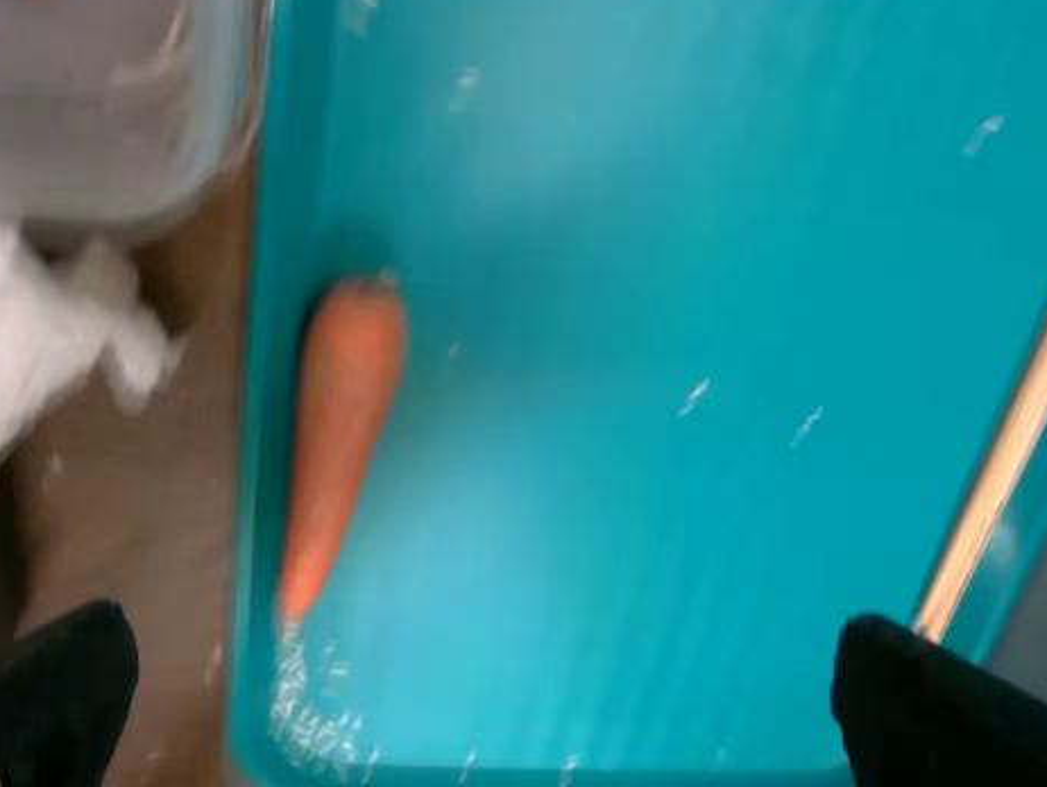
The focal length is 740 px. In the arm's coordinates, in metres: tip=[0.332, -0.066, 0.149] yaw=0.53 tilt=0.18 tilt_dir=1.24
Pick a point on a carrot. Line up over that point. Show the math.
Carrot: pixel (352, 368)
Where the gripper would land: (418, 326)
Offset right in the picture ≈ -0.021 m
Offset up in the picture ≈ -0.004 m
Picture right, in the arm's axes = (cos(yaw), sin(yaw)) = (cos(0.53), sin(0.53)) = (0.863, 0.506)
Picture up, in the arm's axes = (-sin(yaw), cos(yaw)) = (-0.506, 0.863)
Move = offset right * picture right + offset up * picture up = -0.021 * (0.863, 0.506) + (-0.004) * (-0.506, 0.863) = (-0.016, -0.014) m
Target = tip + move = (0.332, -0.066) + (-0.016, -0.014) = (0.316, -0.080) m
Length of the move = sqrt((-0.016)^2 + (-0.014)^2) = 0.021 m
Already lined up (within 0.02 m)? 0.021 >= 0.02, so no
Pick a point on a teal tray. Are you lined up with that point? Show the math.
Teal tray: pixel (719, 187)
Where the gripper would land: (418, 326)
Offset right in the picture ≈ 0.096 m
Offset up in the picture ≈ 0.045 m
Picture right, in the arm's axes = (cos(yaw), sin(yaw)) = (cos(0.53), sin(0.53)) = (0.863, 0.506)
Picture up, in the arm's axes = (-sin(yaw), cos(yaw)) = (-0.506, 0.863)
Move = offset right * picture right + offset up * picture up = 0.096 * (0.863, 0.506) + 0.045 * (-0.506, 0.863) = (0.060, 0.087) m
Target = tip + move = (0.332, -0.066) + (0.060, 0.087) = (0.392, 0.021) m
Length of the move = sqrt(0.060^2 + 0.087^2) = 0.106 m
Lined up (within 0.02 m)? 0.106 >= 0.02, so no
